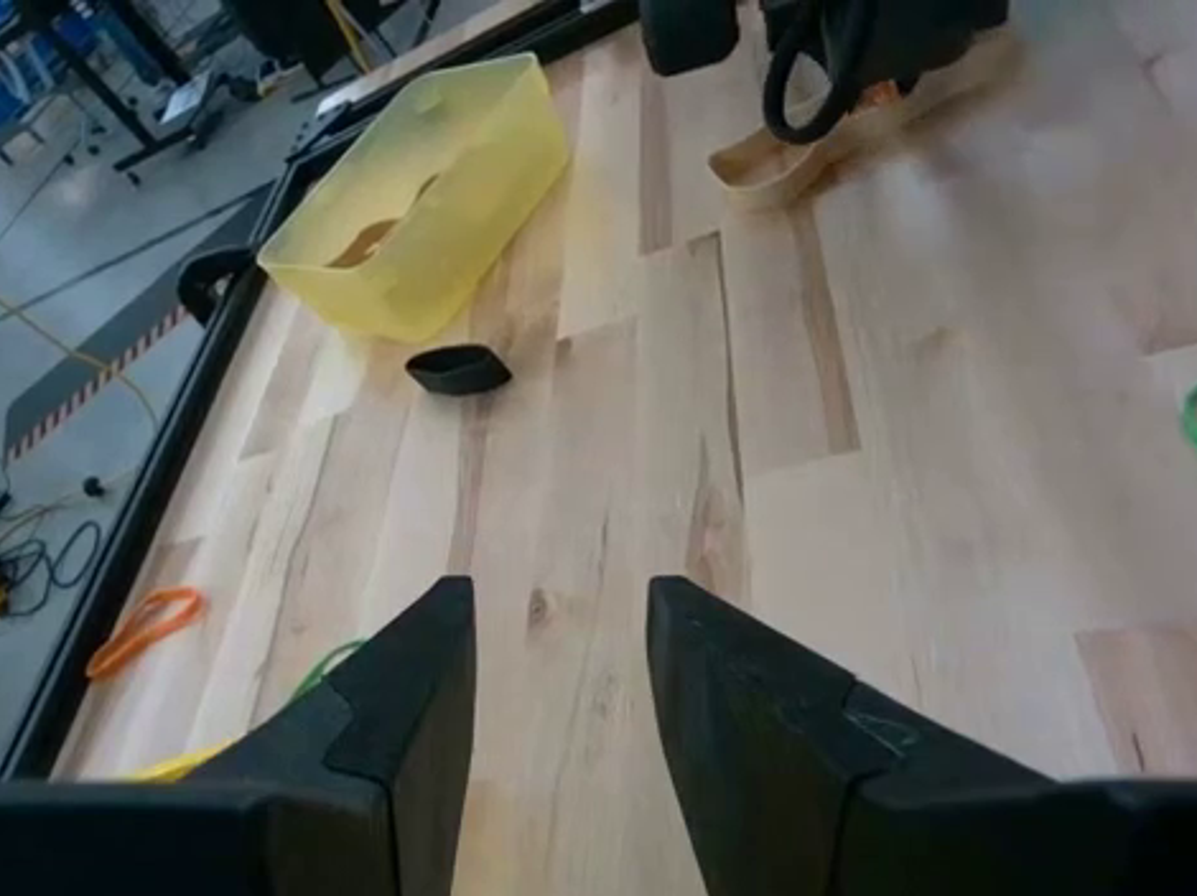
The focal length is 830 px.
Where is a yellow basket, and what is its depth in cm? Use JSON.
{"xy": [383, 253], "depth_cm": 45.2}
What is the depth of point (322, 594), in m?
0.399
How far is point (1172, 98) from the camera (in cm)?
31.8
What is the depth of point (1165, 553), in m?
0.226
